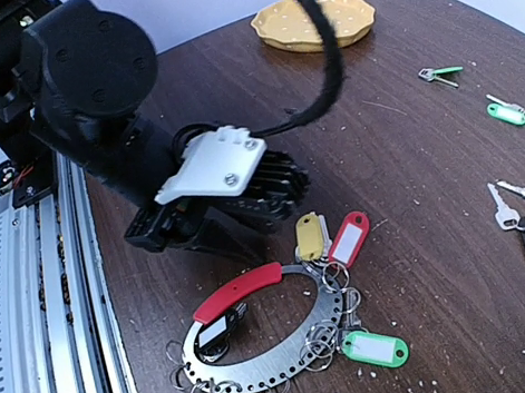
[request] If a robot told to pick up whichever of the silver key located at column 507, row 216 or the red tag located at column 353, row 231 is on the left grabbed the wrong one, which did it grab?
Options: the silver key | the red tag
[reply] the silver key
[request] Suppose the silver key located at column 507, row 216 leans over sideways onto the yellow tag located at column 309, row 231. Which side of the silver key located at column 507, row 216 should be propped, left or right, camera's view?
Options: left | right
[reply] left
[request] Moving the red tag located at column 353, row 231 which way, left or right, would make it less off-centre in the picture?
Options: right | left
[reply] left
